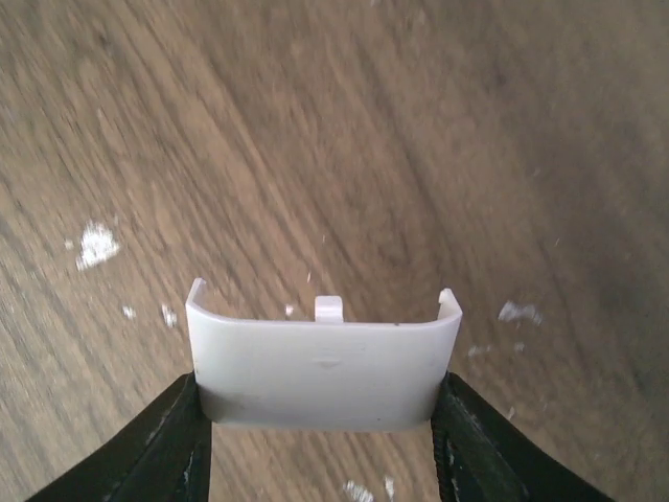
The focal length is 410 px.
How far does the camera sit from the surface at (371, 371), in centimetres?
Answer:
8.1 cm.
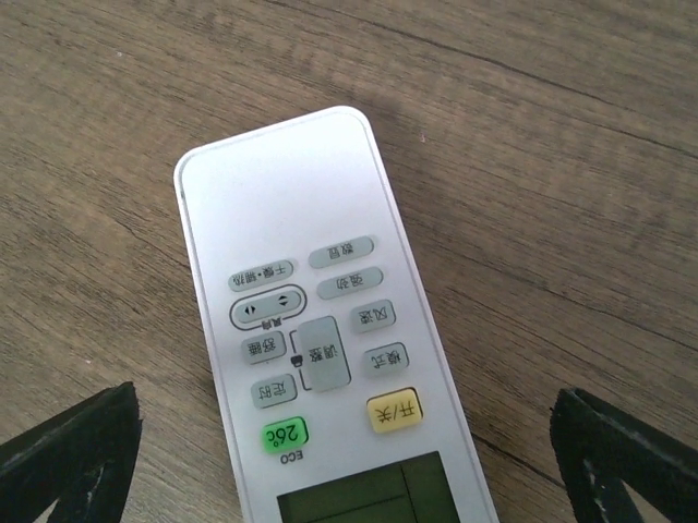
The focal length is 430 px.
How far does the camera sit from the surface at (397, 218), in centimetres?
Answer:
10.5 cm.
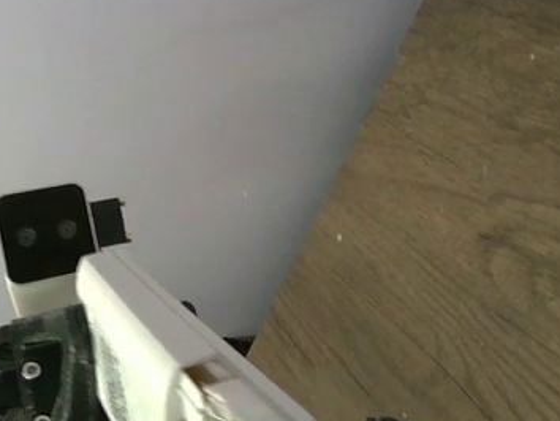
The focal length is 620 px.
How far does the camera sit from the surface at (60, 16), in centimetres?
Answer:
55.1 cm.
